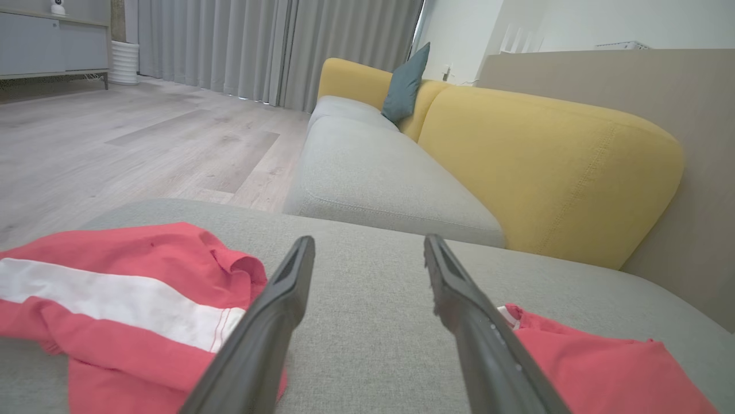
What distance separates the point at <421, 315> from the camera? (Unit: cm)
roughly 29.5 centimetres
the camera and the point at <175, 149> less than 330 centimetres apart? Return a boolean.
true
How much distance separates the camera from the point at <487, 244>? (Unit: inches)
roughly 27.7 inches
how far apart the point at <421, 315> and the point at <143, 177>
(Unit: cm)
roughly 133.2 centimetres
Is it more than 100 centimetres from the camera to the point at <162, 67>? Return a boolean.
true
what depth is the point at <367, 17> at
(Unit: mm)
roughly 3138 millimetres
